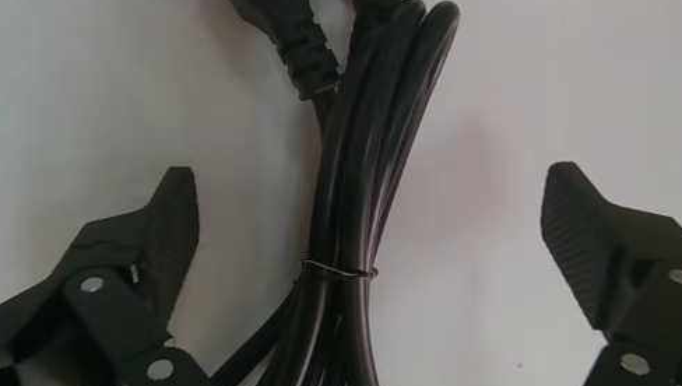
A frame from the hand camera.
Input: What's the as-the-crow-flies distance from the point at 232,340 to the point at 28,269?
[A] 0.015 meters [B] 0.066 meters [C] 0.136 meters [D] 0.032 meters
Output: D
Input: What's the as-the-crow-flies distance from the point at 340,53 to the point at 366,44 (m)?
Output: 0.010 meters
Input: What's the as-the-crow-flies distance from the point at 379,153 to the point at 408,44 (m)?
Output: 0.016 meters
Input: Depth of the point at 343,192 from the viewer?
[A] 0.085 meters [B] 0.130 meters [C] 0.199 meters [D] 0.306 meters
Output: A
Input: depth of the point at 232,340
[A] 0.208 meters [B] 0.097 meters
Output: B
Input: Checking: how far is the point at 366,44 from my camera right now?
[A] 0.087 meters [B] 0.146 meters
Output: A
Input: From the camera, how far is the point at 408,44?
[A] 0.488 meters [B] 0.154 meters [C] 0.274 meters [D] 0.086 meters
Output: D
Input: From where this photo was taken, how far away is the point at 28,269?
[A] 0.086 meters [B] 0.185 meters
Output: A
